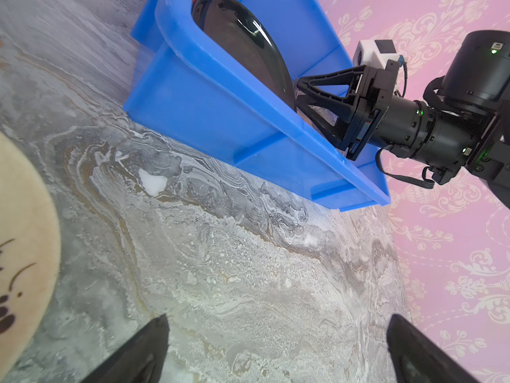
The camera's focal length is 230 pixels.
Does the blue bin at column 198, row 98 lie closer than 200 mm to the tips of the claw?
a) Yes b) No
a
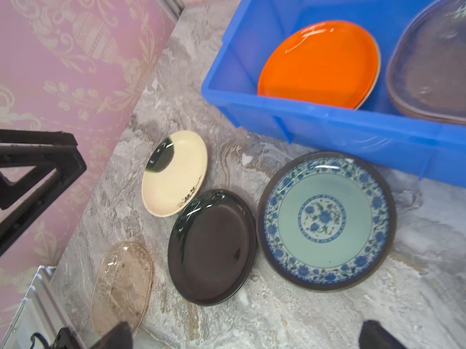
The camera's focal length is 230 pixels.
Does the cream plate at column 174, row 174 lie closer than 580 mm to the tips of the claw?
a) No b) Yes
b
